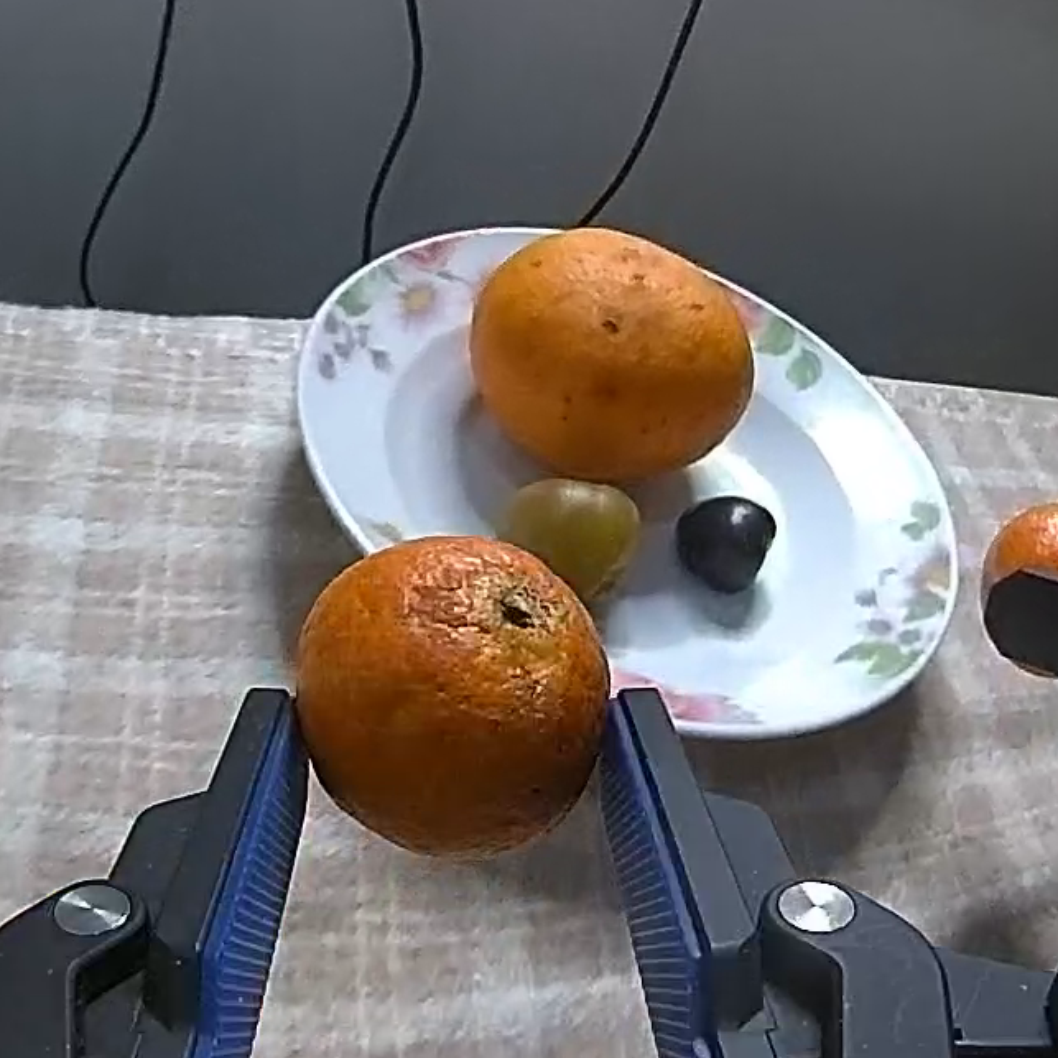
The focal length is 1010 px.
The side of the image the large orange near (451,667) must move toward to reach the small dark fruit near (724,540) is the right.
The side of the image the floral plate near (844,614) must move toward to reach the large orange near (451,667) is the left.
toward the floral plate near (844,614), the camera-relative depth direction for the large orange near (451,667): farther
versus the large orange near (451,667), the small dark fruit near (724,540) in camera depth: farther
